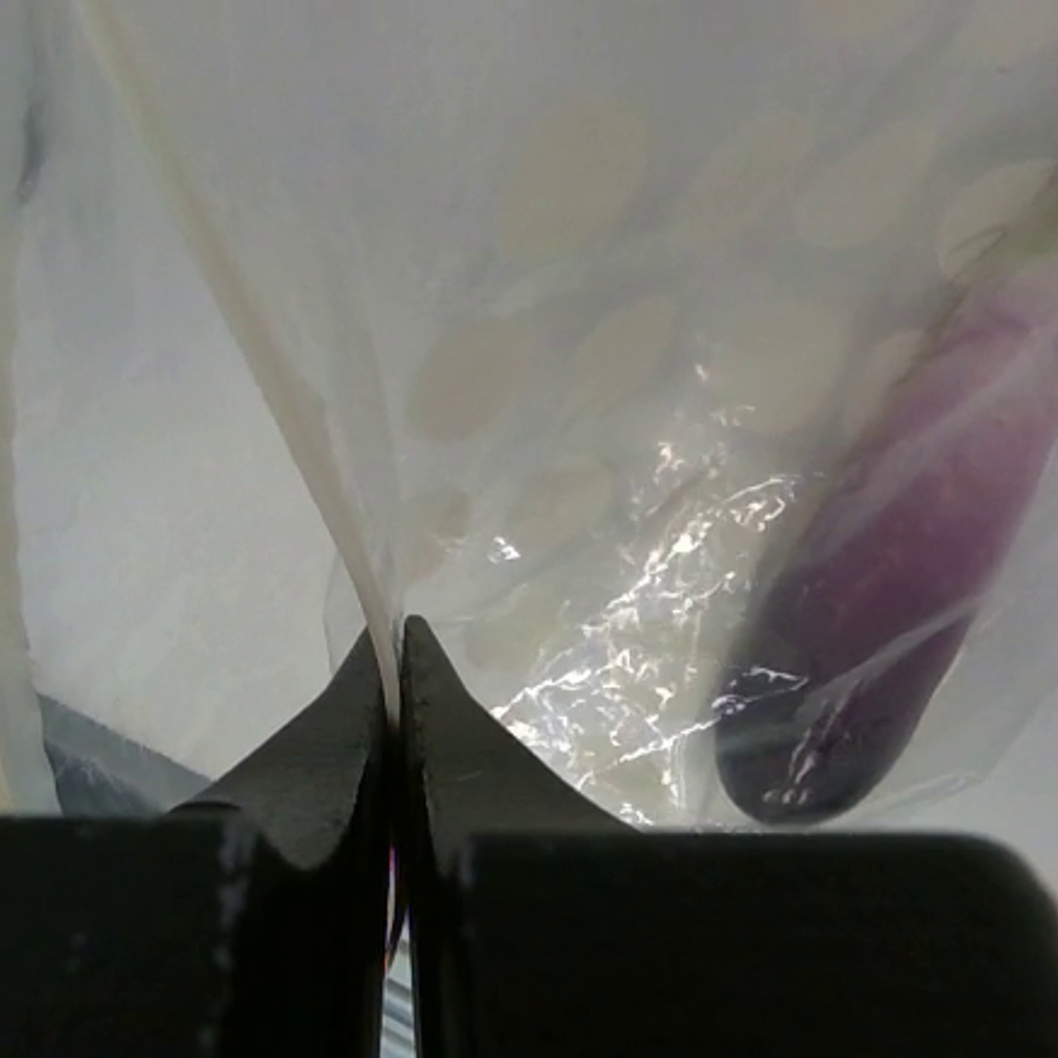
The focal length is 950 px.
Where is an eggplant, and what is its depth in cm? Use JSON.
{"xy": [848, 647], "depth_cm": 28.3}
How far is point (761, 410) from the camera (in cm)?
27.3
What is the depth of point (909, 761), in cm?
29.1
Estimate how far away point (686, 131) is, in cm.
24.6
